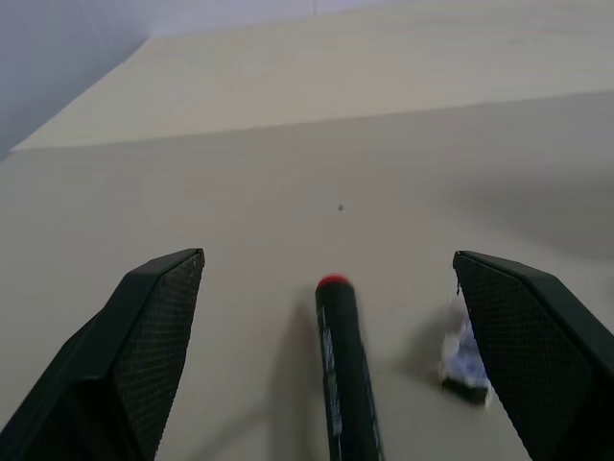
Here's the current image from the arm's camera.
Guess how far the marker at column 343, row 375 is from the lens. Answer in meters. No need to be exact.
0.14
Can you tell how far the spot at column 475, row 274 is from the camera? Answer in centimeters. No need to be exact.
9
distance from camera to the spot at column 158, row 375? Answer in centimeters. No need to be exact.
7
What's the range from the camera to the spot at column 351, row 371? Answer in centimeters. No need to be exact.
14
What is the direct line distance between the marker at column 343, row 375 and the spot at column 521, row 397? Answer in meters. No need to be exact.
0.07
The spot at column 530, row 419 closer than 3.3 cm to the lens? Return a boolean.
false
